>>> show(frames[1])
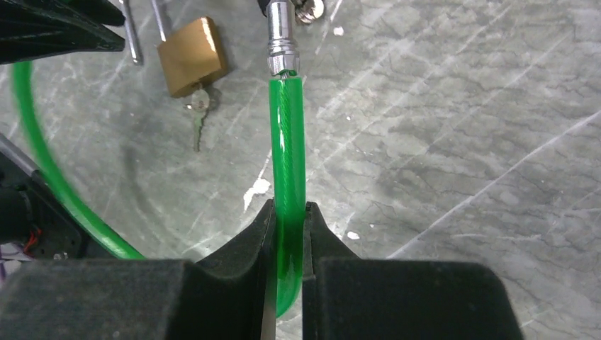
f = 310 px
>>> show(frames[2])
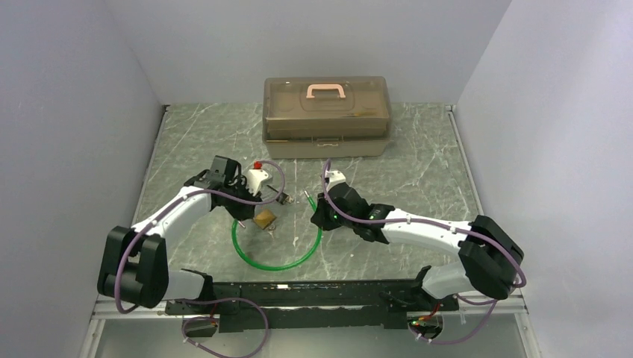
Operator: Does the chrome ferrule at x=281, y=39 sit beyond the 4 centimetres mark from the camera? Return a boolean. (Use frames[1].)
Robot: True
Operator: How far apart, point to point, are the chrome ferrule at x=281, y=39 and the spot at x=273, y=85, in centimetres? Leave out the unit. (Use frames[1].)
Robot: 1.6
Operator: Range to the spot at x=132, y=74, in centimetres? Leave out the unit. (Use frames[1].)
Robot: 28.8
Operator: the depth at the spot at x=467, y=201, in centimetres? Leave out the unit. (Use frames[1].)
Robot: 18.8
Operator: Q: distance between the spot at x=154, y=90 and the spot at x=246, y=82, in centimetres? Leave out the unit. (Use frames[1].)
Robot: 9.8
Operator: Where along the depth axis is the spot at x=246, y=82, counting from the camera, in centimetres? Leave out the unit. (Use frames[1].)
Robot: 24.1
